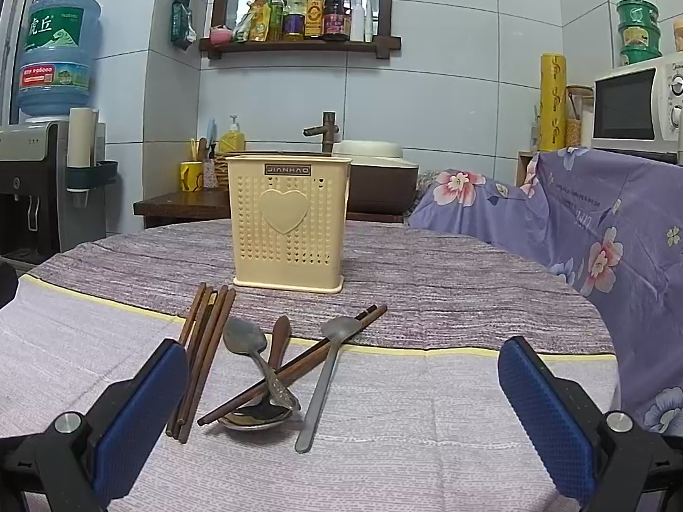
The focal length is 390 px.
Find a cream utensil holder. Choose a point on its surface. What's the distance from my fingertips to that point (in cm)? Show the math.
Where the fingertips would meet: pixel (346, 337), depth ≈ 12.9 cm
Cream utensil holder: pixel (287, 200), depth ≈ 42.3 cm
Forward = object depth - fingertip depth = 42.3 - 12.9 = 29.4 cm
Right of the fingertips ≈ -6.3 cm
Down from the fingertips ≈ -6.9 cm
Total distance = √(forward² + right² + down²) = √(29.4² + (-6.3)² + (-6.9)²) = 30.8 cm
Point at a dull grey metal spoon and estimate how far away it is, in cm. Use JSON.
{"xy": [339, 328], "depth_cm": 33.2}
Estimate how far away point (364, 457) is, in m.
0.19
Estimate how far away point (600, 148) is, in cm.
93.6
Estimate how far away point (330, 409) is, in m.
0.24
